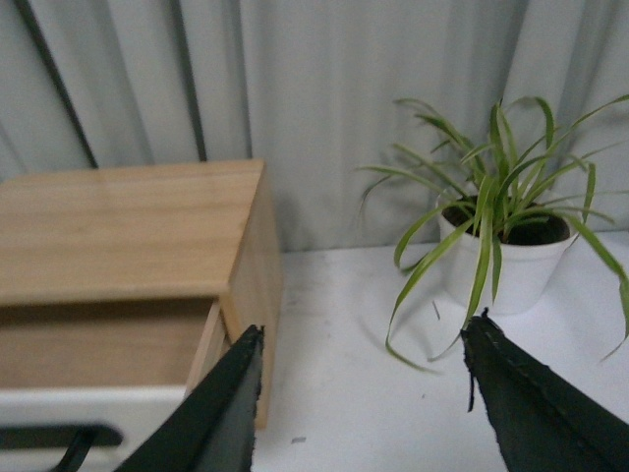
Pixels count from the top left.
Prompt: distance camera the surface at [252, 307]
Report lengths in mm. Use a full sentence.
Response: The camera sees the surface at [252, 307] at a depth of 383 millimeters.

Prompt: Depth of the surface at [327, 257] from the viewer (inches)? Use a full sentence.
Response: The range from the camera to the surface at [327, 257] is 27.0 inches.

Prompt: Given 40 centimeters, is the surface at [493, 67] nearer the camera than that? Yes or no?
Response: No

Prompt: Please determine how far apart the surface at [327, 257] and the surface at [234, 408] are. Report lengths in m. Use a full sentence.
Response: The surface at [327, 257] and the surface at [234, 408] sit about 0.607 meters from each other.

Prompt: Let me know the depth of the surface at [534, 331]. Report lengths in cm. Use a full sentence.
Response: The surface at [534, 331] has a depth from the camera of 51.3 centimeters.

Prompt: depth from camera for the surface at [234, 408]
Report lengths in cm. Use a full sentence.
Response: The range from the camera to the surface at [234, 408] is 8.1 centimeters.

